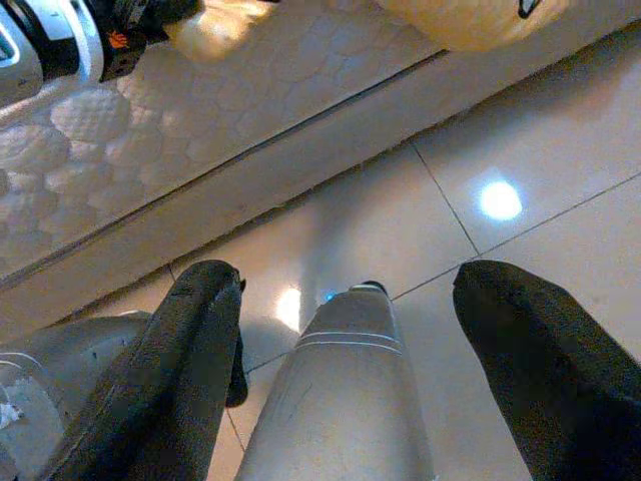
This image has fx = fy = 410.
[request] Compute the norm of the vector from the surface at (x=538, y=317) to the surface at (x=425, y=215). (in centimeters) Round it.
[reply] 66
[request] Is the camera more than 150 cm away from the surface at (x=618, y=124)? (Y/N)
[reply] N
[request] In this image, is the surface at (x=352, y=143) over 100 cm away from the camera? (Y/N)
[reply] N
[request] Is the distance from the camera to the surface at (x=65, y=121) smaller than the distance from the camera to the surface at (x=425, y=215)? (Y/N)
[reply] Y
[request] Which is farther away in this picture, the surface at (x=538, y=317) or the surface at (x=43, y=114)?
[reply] surface at (x=43, y=114)
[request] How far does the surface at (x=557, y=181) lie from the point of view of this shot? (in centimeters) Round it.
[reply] 70
